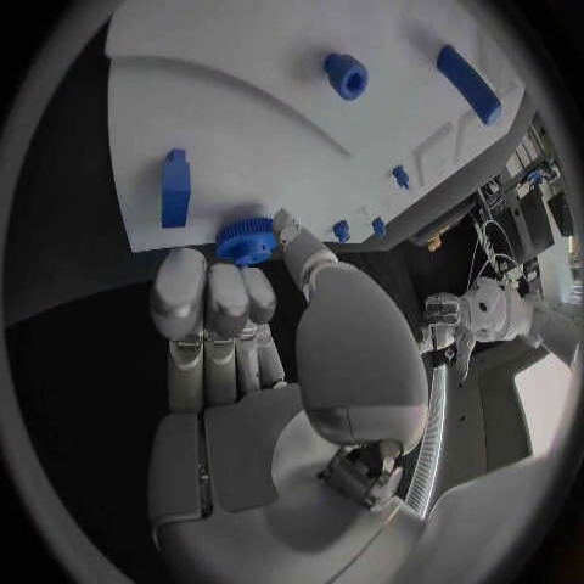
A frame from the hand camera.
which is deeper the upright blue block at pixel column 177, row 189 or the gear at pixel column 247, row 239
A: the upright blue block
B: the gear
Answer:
B: the gear
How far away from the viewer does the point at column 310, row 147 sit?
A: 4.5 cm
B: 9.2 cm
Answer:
B: 9.2 cm
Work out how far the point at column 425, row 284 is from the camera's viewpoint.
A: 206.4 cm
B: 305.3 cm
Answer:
A: 206.4 cm
